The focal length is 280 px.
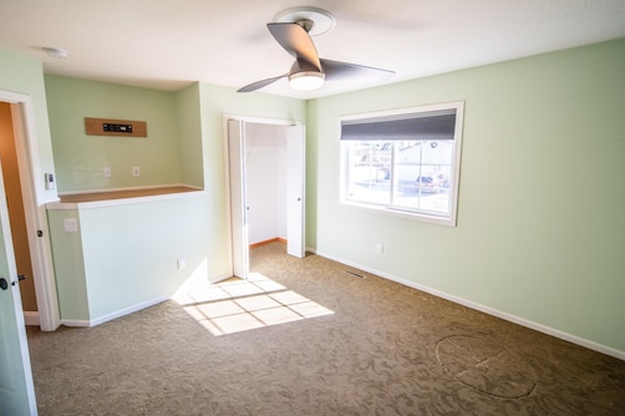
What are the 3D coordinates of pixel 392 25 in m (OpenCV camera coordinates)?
(0.51, -1.17, 1.75)

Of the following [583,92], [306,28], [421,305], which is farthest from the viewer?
[421,305]

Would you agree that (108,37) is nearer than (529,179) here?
Yes

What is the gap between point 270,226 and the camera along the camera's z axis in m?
5.25

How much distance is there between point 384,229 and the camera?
3.69 metres

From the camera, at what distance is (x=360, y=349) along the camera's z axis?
2.47m

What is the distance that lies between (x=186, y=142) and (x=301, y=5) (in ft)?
8.46

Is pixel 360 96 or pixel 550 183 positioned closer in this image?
pixel 550 183

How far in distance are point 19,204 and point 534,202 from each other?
4615 millimetres

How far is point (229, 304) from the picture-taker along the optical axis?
3111mm

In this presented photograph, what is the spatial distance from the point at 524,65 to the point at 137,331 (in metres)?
4.17

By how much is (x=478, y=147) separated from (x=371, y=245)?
1730 mm

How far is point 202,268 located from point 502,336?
124 inches

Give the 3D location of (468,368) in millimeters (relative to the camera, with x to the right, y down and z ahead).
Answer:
(1164, 1189, 2285)

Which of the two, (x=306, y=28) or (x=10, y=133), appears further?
(x=10, y=133)

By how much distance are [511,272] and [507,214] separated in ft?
1.78

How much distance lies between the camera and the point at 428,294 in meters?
3.38

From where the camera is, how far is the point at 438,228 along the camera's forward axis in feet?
10.5

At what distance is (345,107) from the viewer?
12.4 ft

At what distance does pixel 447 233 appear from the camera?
315 cm

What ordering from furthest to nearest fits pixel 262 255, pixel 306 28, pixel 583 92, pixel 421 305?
1. pixel 262 255
2. pixel 421 305
3. pixel 583 92
4. pixel 306 28

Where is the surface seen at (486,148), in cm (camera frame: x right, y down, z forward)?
(166, -58, 277)

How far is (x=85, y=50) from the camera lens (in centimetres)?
203
